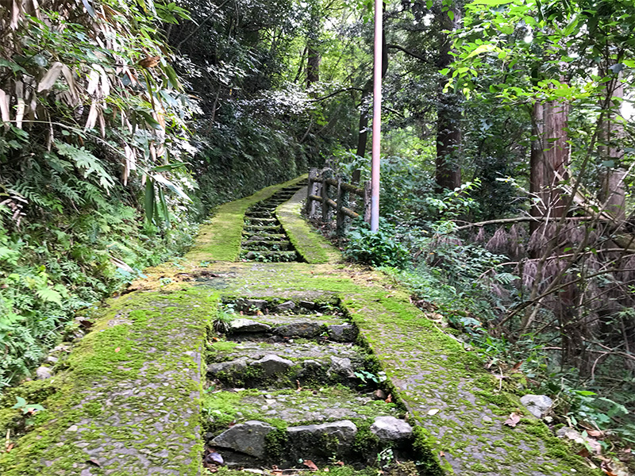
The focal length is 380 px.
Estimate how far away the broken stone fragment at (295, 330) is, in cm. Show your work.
Opposite edges: (274, 328), (323, 330)
True size ≈ 37.7 cm
Apparent size = sqrt((323 - 274)^2 + (330 - 328)^2) = 49 px
Distance from the camera = focal length * true size / apparent size = 380 * 37.7 / 49 = 292.4 cm
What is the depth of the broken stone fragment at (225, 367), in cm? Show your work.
Opposite edges: (206, 370), (249, 361)
True size ≈ 27.5 cm
Apparent size = sqrt((249 - 206)^2 + (370 - 361)^2) = 44 px
Distance from the camera = focal length * true size / apparent size = 380 * 27.5 / 44 = 237.5 cm
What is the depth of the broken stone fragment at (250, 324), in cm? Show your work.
Opposite edges: (229, 325), (270, 326)
True size ≈ 31.8 cm
Apparent size = sqrt((270 - 229)^2 + (326 - 325)^2) = 41 px
Distance from the camera = focal length * true size / apparent size = 380 * 31.8 / 41 = 294.7 cm
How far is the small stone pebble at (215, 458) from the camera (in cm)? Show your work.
Opposite edges: (205, 458), (224, 462)
True size ≈ 9.0 cm
Apparent size = sqrt((224 - 205)^2 + (462 - 458)^2) = 19 px
Distance from the camera = focal length * true size / apparent size = 380 * 9.0 / 19 = 180.0 cm
